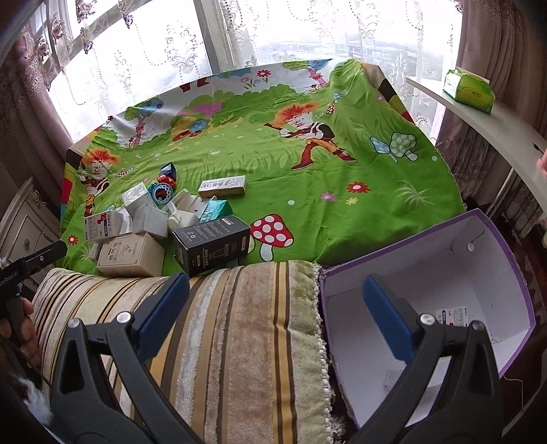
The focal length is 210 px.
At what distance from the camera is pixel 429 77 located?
1.791ft

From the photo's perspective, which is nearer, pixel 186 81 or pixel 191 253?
pixel 191 253

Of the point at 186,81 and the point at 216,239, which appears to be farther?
the point at 186,81

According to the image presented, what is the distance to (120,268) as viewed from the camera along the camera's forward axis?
0.704ft

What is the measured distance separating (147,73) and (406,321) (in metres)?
0.867

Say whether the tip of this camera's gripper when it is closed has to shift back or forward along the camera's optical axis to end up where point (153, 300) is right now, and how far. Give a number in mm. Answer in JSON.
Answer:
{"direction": "back", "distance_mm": 53}

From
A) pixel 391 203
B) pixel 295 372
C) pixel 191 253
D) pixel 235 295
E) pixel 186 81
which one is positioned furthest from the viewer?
pixel 186 81

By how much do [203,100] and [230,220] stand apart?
51.7 cm

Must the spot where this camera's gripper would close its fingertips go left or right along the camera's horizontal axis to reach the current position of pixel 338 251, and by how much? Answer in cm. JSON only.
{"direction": "right", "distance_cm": 7.2}

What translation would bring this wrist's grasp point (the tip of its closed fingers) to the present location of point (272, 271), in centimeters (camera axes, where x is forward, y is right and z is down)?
(6.9, -0.5, 2.0)

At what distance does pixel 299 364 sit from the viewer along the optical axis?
121mm

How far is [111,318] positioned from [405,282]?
1.295 feet

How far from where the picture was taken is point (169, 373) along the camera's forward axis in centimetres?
9.6

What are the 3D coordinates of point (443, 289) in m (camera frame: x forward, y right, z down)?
(0.262, 0.290, 0.134)

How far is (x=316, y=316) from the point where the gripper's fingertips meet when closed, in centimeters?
7.6

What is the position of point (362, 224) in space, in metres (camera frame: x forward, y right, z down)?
(0.252, 0.108, 0.016)

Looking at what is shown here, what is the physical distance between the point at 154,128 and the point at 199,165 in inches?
12.95

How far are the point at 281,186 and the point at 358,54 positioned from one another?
58.7cm

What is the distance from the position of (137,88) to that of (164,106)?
0.560 ft

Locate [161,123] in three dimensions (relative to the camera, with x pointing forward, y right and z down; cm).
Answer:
(56.3, -37.1, -28.7)

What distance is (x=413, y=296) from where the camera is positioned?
0.876 feet

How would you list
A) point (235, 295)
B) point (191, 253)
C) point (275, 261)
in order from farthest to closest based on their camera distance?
point (275, 261) > point (191, 253) > point (235, 295)

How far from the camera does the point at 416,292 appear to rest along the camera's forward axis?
27.0cm

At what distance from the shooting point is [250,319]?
0.464 feet

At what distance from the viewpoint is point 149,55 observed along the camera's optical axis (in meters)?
0.439

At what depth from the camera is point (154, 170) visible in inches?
17.83

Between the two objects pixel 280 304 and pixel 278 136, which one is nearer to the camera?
pixel 280 304
